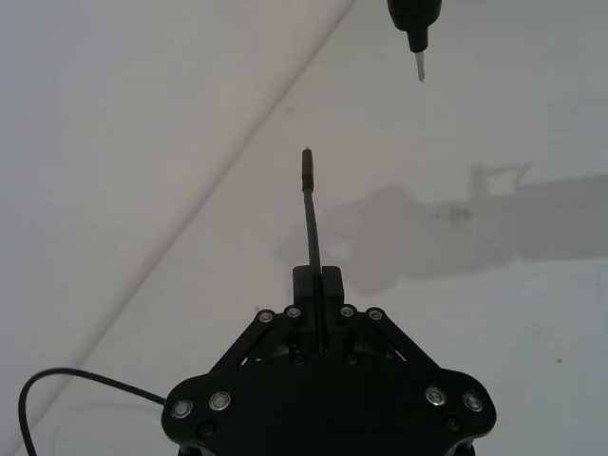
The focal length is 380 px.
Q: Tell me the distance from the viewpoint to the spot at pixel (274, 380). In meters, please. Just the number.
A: 0.108
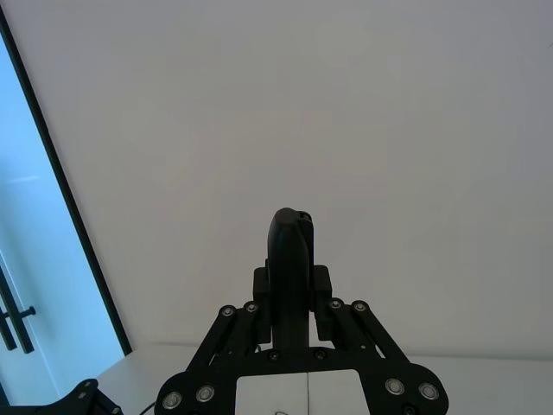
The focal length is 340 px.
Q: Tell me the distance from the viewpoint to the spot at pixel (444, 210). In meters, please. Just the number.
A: 0.444
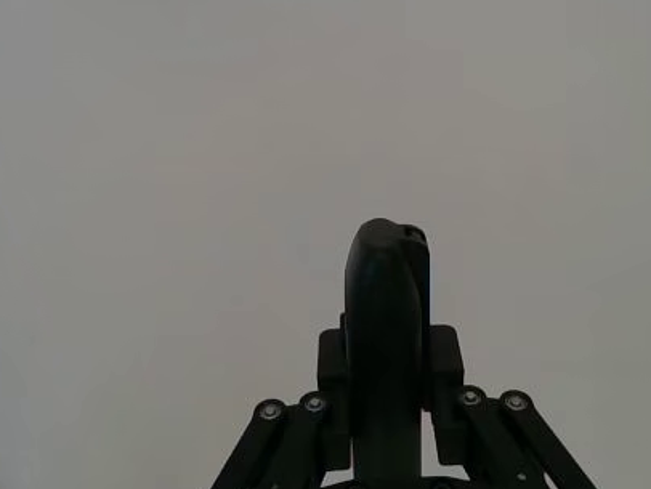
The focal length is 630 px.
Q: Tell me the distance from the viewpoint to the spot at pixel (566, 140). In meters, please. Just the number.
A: 0.456
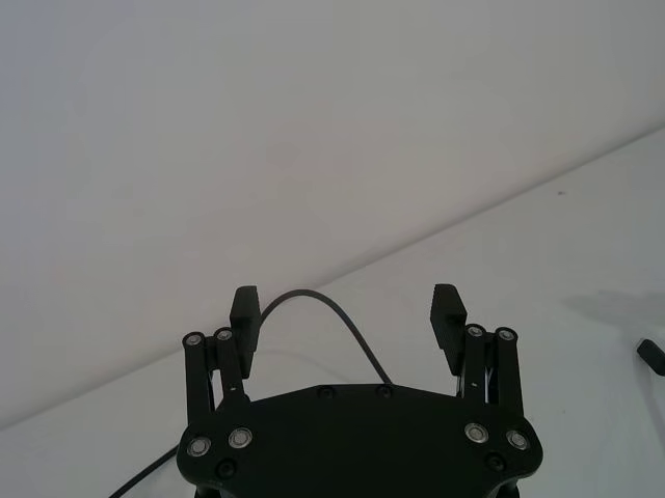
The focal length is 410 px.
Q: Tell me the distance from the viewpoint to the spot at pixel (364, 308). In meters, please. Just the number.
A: 0.396
